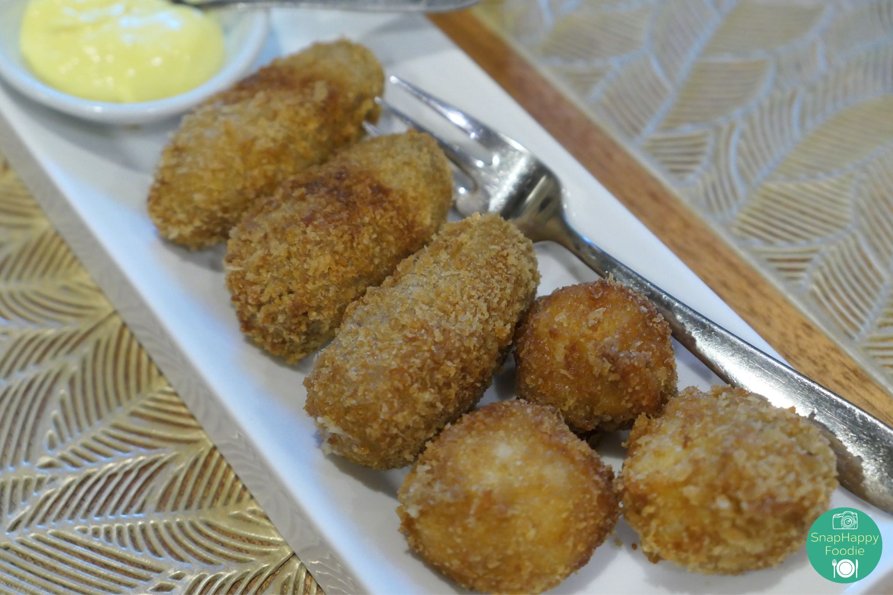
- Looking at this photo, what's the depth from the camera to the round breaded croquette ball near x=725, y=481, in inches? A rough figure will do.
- About 8 in from the camera.
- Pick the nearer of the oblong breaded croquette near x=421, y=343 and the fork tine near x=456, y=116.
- The oblong breaded croquette is closest.
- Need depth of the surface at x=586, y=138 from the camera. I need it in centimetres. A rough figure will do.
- About 31 cm from the camera.
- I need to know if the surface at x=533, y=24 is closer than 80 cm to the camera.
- yes
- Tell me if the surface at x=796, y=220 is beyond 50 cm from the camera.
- no
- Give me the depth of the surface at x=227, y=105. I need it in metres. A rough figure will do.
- Somewhere near 0.27 m.
